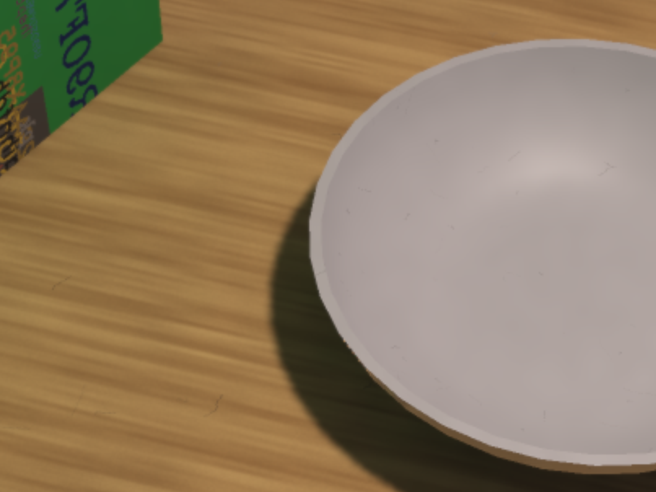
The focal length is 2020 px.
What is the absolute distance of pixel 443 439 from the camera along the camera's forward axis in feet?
1.68

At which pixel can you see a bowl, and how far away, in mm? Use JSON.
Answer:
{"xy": [590, 254], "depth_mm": 546}

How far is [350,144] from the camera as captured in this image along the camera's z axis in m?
0.53

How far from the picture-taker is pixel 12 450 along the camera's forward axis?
1.675ft

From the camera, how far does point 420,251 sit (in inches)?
21.38

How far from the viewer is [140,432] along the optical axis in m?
0.51

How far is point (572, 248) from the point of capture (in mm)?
547

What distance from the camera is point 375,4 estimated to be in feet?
2.02

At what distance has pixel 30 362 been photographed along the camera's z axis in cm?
52.8
